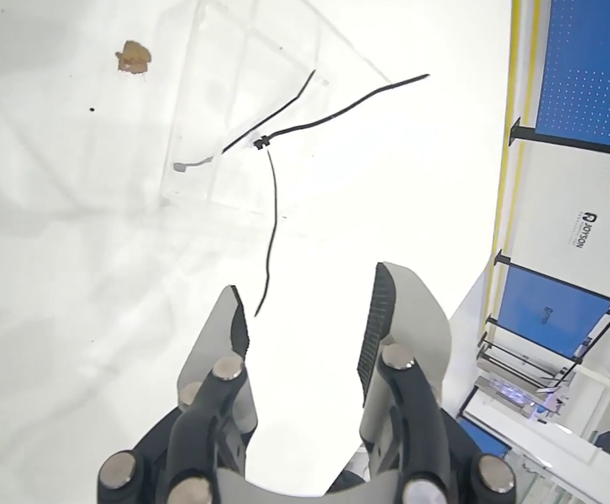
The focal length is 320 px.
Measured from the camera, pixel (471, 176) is 43 cm away.
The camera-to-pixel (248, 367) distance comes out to 26 cm.
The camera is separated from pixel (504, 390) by 417 cm.
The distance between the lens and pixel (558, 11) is 150 cm.
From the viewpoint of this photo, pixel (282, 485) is 37 cm away.
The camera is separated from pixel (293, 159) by 21 cm.
